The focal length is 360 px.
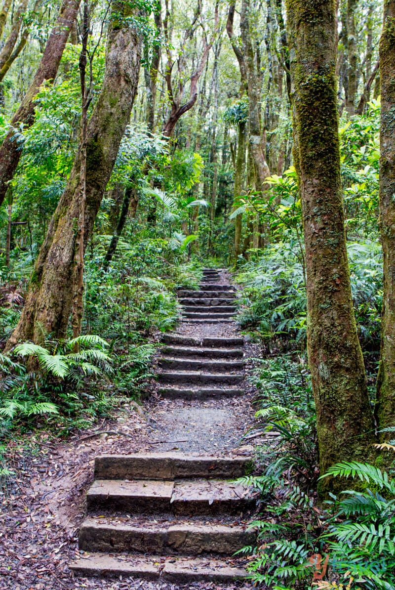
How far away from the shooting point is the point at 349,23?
9922 mm

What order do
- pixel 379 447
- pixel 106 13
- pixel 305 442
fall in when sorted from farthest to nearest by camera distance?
pixel 106 13, pixel 305 442, pixel 379 447

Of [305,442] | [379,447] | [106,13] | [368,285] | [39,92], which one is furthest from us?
[39,92]

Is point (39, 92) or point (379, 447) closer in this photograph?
point (379, 447)

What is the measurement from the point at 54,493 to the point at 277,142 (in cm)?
1625

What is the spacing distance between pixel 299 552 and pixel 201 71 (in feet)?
47.0

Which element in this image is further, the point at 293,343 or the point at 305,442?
the point at 293,343

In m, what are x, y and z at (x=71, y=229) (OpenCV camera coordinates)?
(-1.68, -0.87, 4.80)

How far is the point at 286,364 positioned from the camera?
16.3 feet

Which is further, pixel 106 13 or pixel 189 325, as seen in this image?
pixel 189 325

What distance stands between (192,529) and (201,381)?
303 centimetres

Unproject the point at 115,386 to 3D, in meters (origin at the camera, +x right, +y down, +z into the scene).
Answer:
(-1.15, 1.27, 5.05)

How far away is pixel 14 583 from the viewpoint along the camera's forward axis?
2486 mm

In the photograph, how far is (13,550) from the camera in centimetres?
272

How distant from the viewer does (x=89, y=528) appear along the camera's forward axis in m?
2.92

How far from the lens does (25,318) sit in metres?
4.75

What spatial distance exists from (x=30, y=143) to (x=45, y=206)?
164 centimetres

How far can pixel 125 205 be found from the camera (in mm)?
7730

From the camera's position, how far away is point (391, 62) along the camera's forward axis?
7.86ft

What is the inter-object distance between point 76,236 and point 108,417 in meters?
2.37

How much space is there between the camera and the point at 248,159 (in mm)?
16047

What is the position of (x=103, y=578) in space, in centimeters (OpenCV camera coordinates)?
(-69, 209, 267)

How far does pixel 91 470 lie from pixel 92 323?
2.55m
